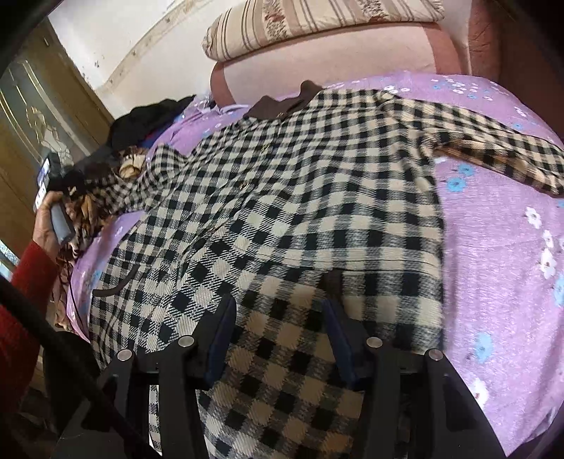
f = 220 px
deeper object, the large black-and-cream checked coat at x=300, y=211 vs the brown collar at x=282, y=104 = the brown collar
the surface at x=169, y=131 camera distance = 0.628 metres
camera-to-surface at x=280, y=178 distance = 0.252 metres
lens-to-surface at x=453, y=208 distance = 0.142 metres
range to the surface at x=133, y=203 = 0.416 metres
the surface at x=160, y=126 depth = 0.721 metres
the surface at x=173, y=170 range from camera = 0.384 metres
